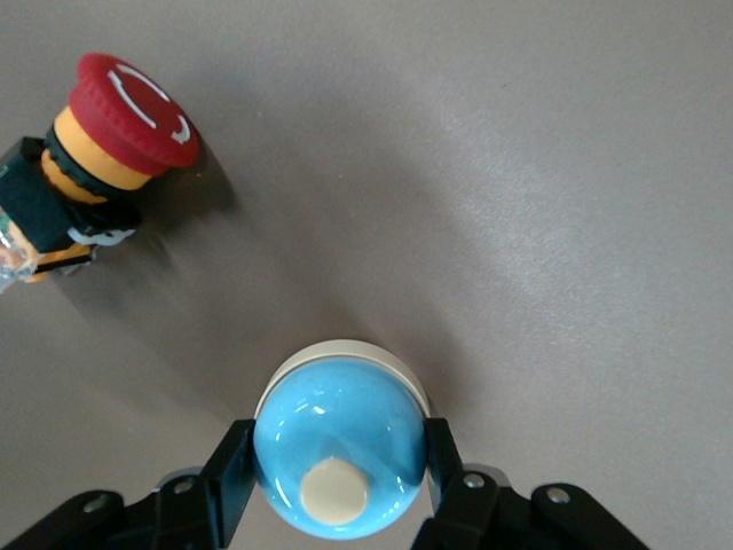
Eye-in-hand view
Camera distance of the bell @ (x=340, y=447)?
124 mm.
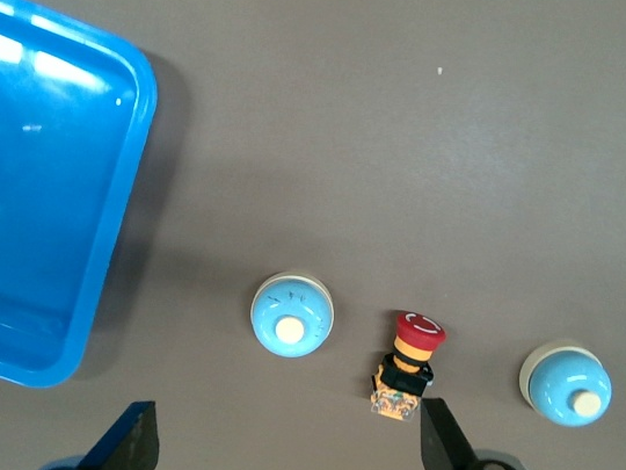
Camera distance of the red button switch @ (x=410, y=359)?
330 mm.
